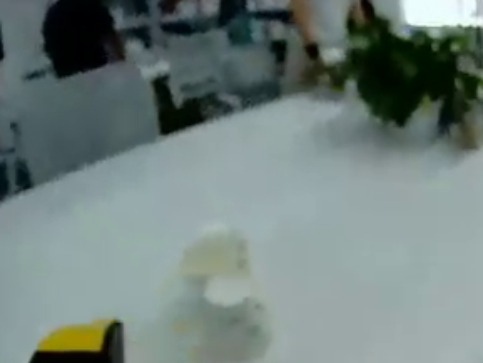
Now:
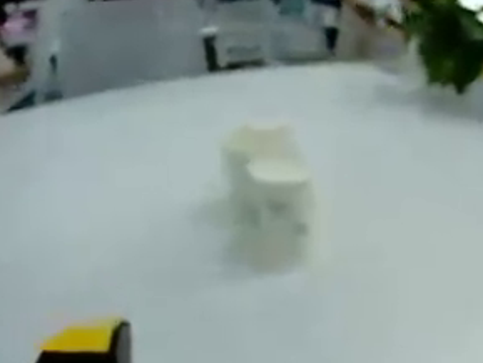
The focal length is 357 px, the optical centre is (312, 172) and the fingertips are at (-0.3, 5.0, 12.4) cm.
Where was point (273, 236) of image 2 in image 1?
[232, 340]
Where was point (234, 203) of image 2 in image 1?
[201, 305]
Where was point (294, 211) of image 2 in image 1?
[246, 321]
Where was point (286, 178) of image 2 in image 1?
[236, 299]
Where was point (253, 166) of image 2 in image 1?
[209, 290]
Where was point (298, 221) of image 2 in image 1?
[250, 325]
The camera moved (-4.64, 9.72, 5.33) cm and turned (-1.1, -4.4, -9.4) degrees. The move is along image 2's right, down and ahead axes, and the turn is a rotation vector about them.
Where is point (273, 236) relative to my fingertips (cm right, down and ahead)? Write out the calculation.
Match in image 1: (232, 340)
Lens distortion: too large to triangulate
Depth by eye: about 28.9 cm
Right of the camera = (x - centre x) * depth / focal length = (273 - 312) * 28.9 / 357 = -3.2 cm
Down from the camera = (y - centre y) * depth / focal length = (236 - 172) * 28.9 / 357 = 5.2 cm
From the fingertips = (right, down, depth) - fingertips = (-3.2, 5.2, 28.9) - (-0.3, 5.0, 12.4) = (-2.9, 0.2, 16.5) cm
If I closed now, would that point be between the fingertips? no
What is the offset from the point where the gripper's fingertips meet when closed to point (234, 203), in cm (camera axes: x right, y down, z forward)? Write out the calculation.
Match in image 1: (201, 305)
Lens distortion: too large to triangulate
Depth by eye: about 35.2 cm
Right of the camera = (x - centre x) * depth / focal length = (234 - 312) * 35.2 / 357 = -7.7 cm
Down from the camera = (y - centre y) * depth / focal length = (203 - 172) * 35.2 / 357 = 3.1 cm
From the fingertips = (right, down, depth) - fingertips = (-7.7, 3.1, 35.2) - (-0.3, 5.0, 12.4) = (-7.4, -1.9, 22.8) cm
If I closed now, would that point be between the fingertips? no
